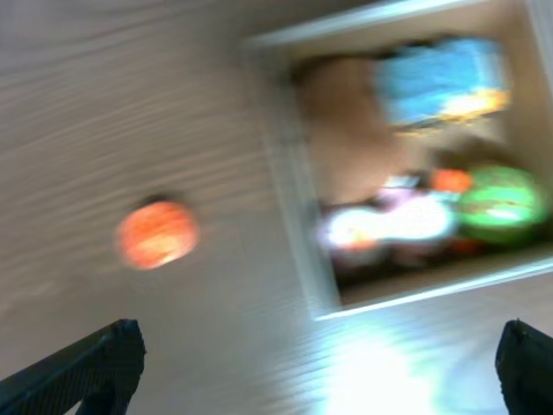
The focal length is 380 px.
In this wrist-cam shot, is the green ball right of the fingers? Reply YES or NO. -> YES
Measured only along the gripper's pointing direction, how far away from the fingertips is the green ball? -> 0.175m or so.
